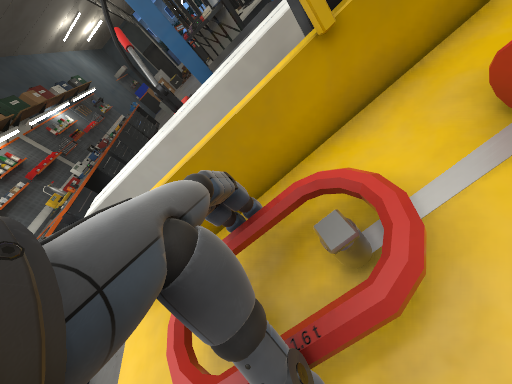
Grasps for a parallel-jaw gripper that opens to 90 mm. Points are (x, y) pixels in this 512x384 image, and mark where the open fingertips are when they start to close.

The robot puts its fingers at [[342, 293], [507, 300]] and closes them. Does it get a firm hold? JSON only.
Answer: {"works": false, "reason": "slips"}

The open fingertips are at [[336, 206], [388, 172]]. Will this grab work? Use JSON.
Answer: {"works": false, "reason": "misses"}

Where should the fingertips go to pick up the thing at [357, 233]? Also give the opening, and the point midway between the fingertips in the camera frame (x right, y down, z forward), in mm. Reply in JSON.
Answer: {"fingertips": [[323, 267], [378, 225]], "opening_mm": 46, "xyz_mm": [63, 37, 147]}

